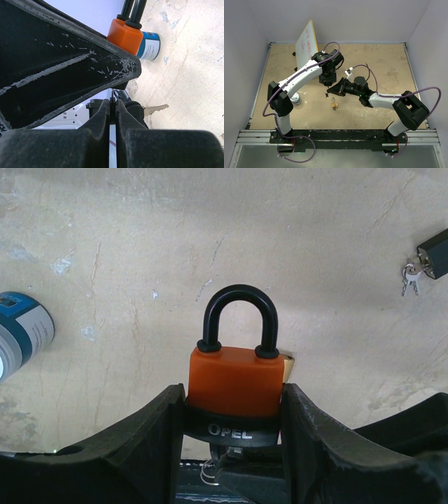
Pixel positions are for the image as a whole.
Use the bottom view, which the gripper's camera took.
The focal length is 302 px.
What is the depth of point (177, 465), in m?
0.12
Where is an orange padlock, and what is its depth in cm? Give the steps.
Position in the image: (235, 381)
Edge pixels: (224, 446), (256, 287)
Apparent size = √((256 − 224)² + (446 − 287)²) = 162 px
Physical size ≈ 7.0 cm
Distance from the camera = focal length × physical size ÷ apparent size = 302 × 7.0 ÷ 162 = 13.0 cm
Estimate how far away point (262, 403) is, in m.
0.13
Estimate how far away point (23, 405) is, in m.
0.35
